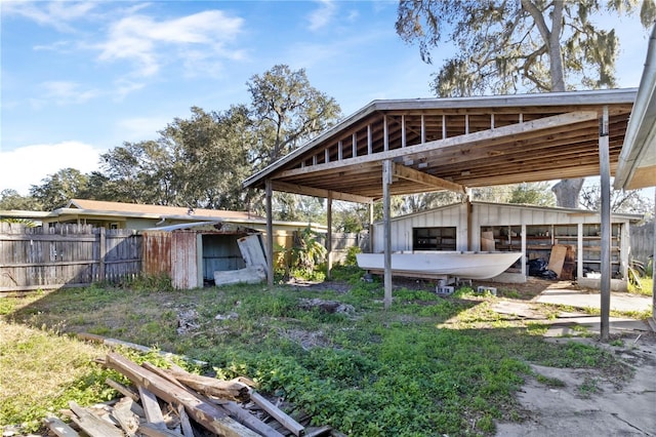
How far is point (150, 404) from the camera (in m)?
2.598
